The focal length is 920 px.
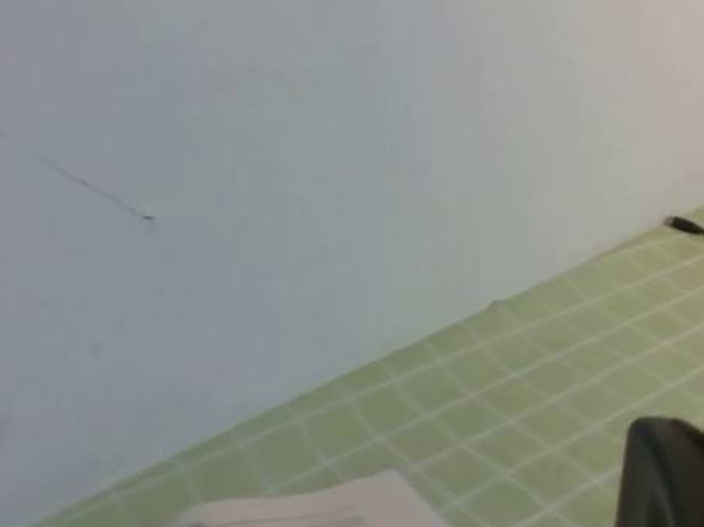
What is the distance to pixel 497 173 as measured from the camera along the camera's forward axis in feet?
2.62

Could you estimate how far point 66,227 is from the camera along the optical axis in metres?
0.54

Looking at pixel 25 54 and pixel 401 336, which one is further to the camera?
pixel 401 336

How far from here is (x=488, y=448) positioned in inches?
27.58

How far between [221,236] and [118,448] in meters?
0.16

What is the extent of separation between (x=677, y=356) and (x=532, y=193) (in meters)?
0.19

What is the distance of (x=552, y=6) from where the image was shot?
75.8 cm

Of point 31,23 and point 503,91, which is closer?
point 31,23

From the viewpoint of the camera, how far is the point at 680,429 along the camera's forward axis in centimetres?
10.7

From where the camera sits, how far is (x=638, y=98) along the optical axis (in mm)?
894

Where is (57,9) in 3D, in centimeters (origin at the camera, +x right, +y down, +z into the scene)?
(-15.6, -13.5, 49.0)

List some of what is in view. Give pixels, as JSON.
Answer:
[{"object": "black cable", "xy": [683, 225]}]

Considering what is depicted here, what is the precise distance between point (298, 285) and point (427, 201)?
0.14 metres

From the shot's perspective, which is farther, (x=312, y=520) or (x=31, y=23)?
(x=312, y=520)

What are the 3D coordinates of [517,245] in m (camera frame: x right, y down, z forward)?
(0.153, -0.016, 0.859)

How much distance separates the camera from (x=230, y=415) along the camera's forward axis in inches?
27.39

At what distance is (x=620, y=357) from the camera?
32.02 inches

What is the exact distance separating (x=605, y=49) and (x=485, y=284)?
9.16 inches
